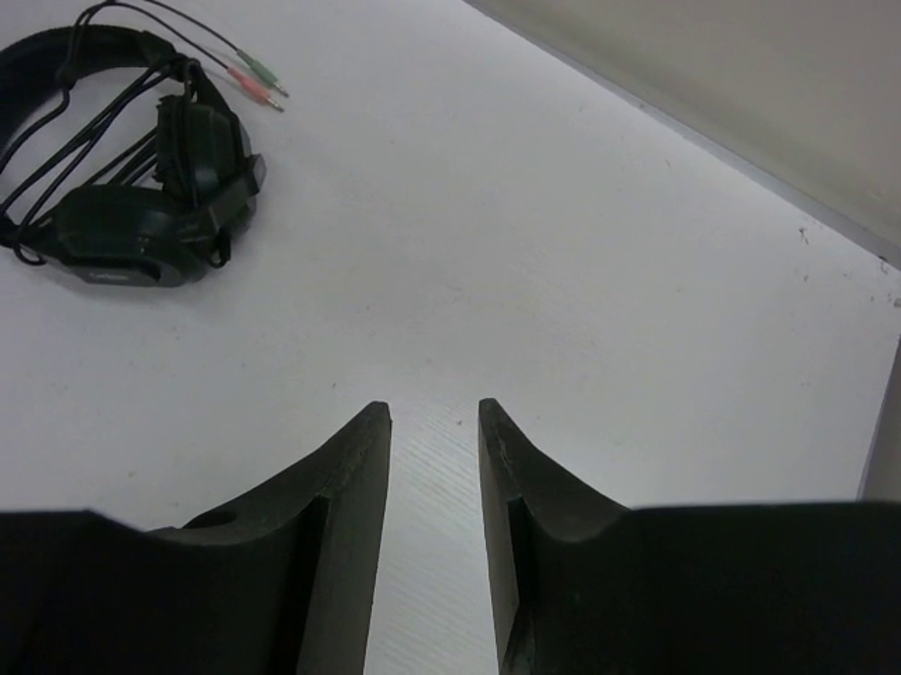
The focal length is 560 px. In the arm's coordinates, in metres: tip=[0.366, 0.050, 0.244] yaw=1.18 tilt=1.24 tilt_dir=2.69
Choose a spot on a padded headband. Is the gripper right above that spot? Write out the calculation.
Padded headband: at (30, 62)
Spot straight below the gripper: (383, 492)
Error right in the image ~ -0.245 m
Error up in the image ~ 0.267 m
Image right, in the arm's axes = (cos(yaw), sin(yaw)) = (cos(1.18), sin(1.18)) = (0.381, 0.925)
Image up, in the arm's axes = (-sin(yaw), cos(yaw)) = (-0.925, 0.381)
Move = error right * image right + error up * image up = -0.245 * (0.381, 0.925) + 0.267 * (-0.925, 0.381) = (-0.340, -0.125) m
Goal = tip + move = (0.366, 0.050) + (-0.340, -0.125) = (0.026, -0.075) m
Length of the move = sqrt((-0.340)**2 + (-0.125)**2) = 0.362 m
Lined up (within 0.02 m)? 0.362 >= 0.02, so no
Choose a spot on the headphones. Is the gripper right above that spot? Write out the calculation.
Headphones: at (120, 232)
Spot straight below the gripper: (383, 492)
Error right in the image ~ -0.154 m
Error up in the image ~ 0.129 m
Image right, in the arm's axes = (cos(yaw), sin(yaw)) = (cos(1.18), sin(1.18)) = (0.381, 0.925)
Image up, in the arm's axes = (-sin(yaw), cos(yaw)) = (-0.925, 0.381)
Move = error right * image right + error up * image up = -0.154 * (0.381, 0.925) + 0.129 * (-0.925, 0.381) = (-0.178, -0.093) m
Goal = tip + move = (0.366, 0.050) + (-0.178, -0.093) = (0.188, -0.043) m
Length of the move = sqrt((-0.178)**2 + (-0.093)**2) = 0.201 m
Lined up (within 0.02 m)? 0.201 >= 0.02, so no
